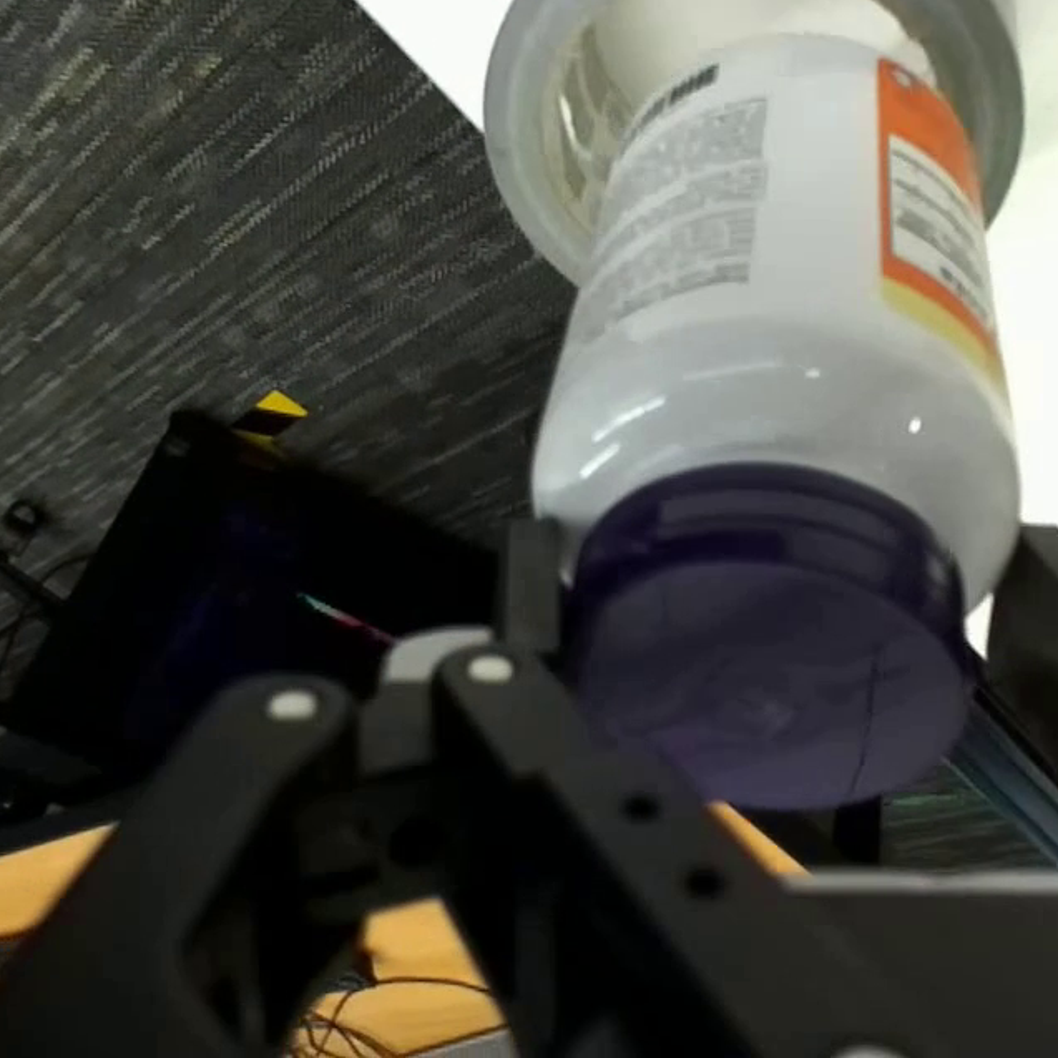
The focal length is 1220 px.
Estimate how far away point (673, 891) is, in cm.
8.5
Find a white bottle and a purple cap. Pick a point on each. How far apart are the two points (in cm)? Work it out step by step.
White bottle: at (774, 449), depth ≈ 14.4 cm
Purple cap: at (768, 653), depth ≈ 13.9 cm
Difference in the image plane ≈ 2.3 cm
Depth difference = 14.4 − 13.9 = 0.5 cm
Total distance = √(difference in the image plane² + depth difference²) = √(2.3² + 0.5²) = 2.4 cm
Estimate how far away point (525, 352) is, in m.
1.43
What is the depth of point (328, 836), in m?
0.11
